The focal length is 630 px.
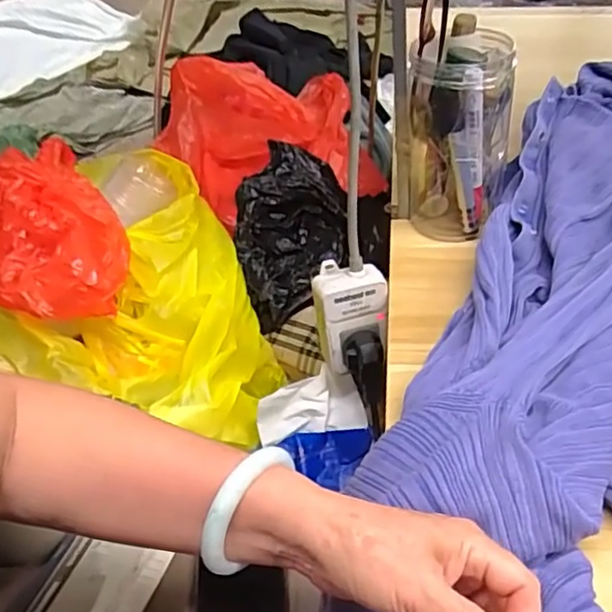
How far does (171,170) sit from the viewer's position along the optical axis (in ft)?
2.40

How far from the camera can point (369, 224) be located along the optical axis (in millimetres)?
666

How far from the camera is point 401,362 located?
47.0 centimetres

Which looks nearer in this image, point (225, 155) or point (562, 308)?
point (562, 308)

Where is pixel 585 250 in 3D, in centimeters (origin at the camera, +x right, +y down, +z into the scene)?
(23.2, -4.5, 50.7)

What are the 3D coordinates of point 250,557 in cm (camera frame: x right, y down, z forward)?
(-2.8, 13.1, 31.8)

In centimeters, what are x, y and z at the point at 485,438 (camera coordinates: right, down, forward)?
(10.5, 7.7, 35.1)

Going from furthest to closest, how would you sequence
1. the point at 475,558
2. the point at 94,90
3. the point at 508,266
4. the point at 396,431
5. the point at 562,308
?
the point at 94,90, the point at 508,266, the point at 562,308, the point at 396,431, the point at 475,558

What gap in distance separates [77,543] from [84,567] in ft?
0.10

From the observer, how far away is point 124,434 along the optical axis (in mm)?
334

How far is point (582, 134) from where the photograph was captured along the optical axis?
1.819ft

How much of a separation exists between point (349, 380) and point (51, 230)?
28.4 cm

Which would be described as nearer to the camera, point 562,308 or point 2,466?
point 2,466

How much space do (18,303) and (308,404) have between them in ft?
0.87

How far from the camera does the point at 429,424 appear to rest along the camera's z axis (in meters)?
0.37

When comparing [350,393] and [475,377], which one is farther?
[350,393]

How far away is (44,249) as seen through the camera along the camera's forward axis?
0.57 m

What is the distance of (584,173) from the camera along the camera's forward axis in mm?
533

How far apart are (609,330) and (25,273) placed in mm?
467

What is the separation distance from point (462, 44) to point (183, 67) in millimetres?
375

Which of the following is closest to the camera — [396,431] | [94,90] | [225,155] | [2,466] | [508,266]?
[2,466]

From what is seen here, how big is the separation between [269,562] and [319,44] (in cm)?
107.3

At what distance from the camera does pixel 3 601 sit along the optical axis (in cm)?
54.1
